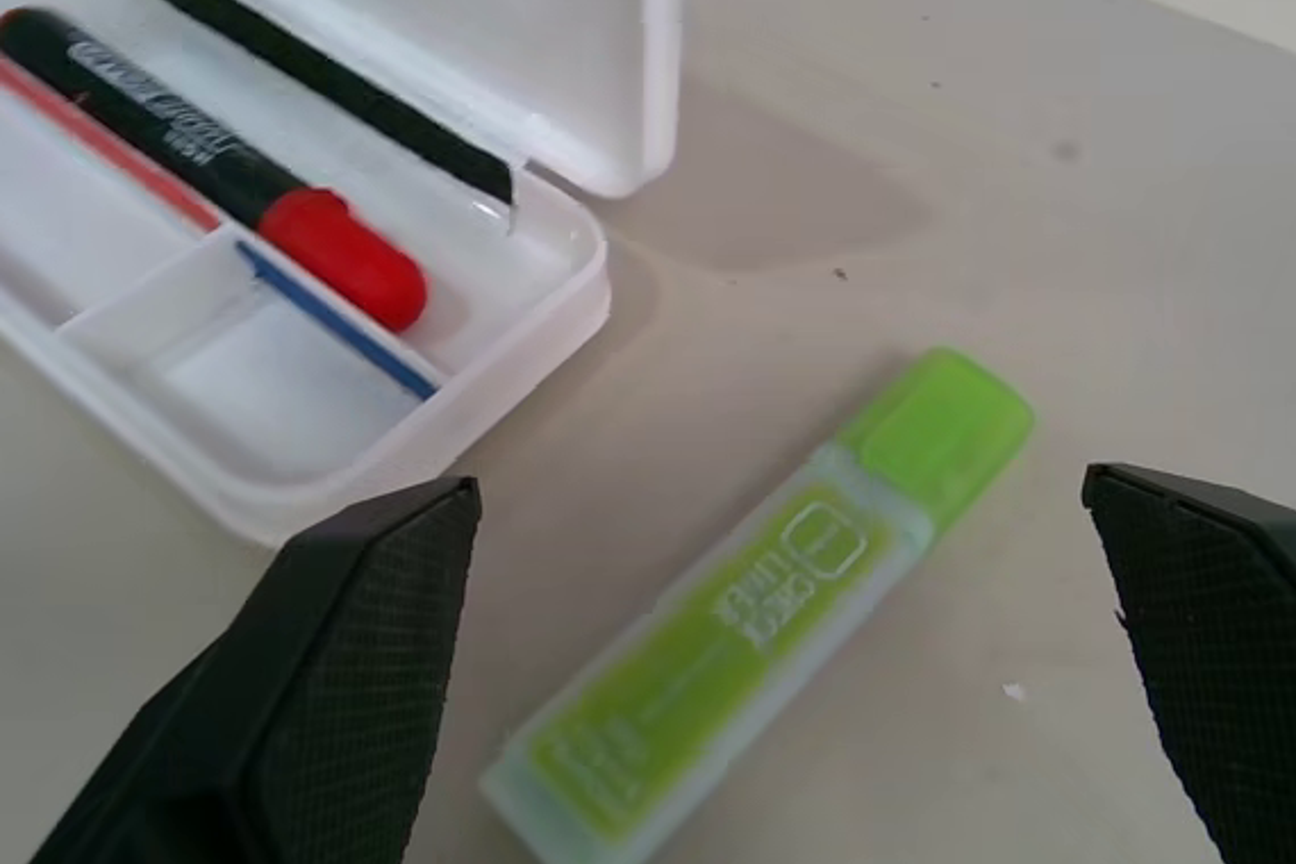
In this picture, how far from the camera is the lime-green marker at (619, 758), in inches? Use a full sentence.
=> The lime-green marker at (619, 758) appears at a camera distance of 4.9 in.
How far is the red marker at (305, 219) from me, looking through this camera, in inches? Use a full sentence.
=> Seen from the camera, the red marker at (305, 219) lies at a depth of 6.8 in.
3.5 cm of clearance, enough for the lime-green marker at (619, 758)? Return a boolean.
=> true
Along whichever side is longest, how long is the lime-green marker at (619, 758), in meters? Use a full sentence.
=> Measured end to end, the lime-green marker at (619, 758) is approximately 0.112 m.
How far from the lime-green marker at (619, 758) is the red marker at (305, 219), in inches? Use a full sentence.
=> The vector from the red marker at (305, 219) to the lime-green marker at (619, 758) has a length of 4.7 in.
